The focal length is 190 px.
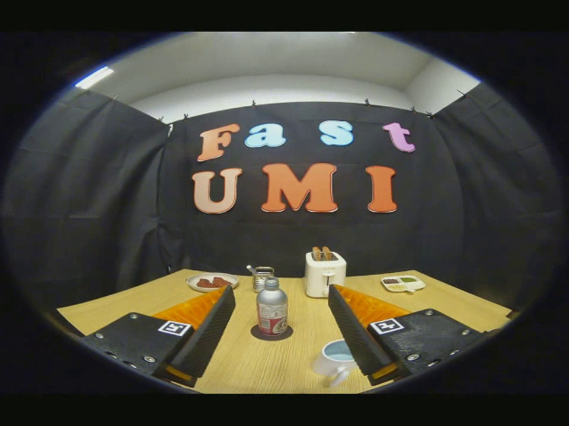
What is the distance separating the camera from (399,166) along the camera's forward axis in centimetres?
82.5

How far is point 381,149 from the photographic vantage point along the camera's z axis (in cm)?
83.9

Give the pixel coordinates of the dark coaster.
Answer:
[265, 337]

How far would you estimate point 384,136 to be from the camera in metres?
0.835

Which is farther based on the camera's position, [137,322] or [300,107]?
[300,107]

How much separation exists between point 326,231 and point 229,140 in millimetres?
753

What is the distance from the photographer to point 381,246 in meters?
0.845

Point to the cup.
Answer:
(335, 357)

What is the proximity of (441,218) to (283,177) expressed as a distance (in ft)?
2.915

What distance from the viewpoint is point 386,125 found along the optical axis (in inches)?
32.75

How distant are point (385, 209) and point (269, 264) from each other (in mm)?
644

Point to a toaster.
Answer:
[325,273]

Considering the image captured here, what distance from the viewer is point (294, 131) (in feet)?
2.983

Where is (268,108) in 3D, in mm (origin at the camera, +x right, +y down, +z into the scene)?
(-78, -669, 933)

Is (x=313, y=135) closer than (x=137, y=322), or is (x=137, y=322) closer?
(x=137, y=322)

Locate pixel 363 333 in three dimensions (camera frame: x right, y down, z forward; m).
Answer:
(0.037, 0.063, 0.068)

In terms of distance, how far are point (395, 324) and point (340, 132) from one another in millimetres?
985

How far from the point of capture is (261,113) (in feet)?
3.085

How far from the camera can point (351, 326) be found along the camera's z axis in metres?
0.081
